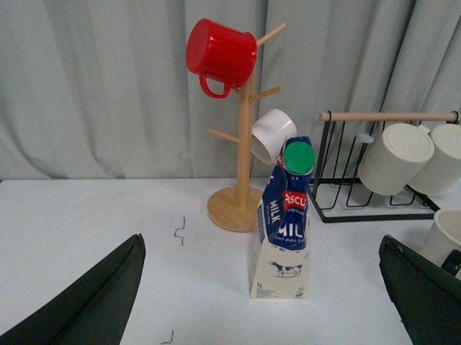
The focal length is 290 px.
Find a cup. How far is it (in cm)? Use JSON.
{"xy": [221, 53], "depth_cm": 33.5}
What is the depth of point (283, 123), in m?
0.457
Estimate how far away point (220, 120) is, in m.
0.524
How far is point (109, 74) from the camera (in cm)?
45.8
